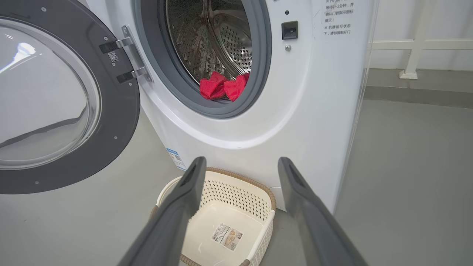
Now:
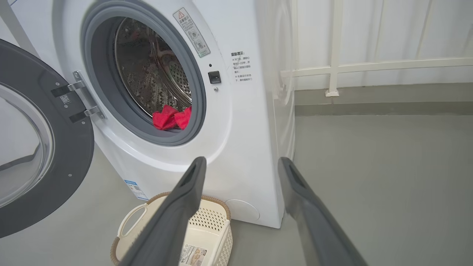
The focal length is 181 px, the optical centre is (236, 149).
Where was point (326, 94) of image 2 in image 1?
[401, 75]
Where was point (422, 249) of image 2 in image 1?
out of view
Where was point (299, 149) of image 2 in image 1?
[358, 138]
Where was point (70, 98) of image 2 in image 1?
[118, 55]
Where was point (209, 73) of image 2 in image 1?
[283, 24]
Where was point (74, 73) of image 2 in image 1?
[123, 27]
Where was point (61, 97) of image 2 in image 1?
[109, 54]
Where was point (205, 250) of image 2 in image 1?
[241, 234]
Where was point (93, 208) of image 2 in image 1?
[136, 171]
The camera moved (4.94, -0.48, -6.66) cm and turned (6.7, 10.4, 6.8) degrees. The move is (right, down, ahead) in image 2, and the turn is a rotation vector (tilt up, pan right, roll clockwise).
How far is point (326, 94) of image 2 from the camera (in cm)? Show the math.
Same point in image 1: (401, 75)
Lens distortion: too large to triangulate
Depth: about 114.1 cm
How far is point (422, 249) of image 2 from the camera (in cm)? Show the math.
Same point in image 1: out of view, so can't triangulate
Depth: about 43.0 cm
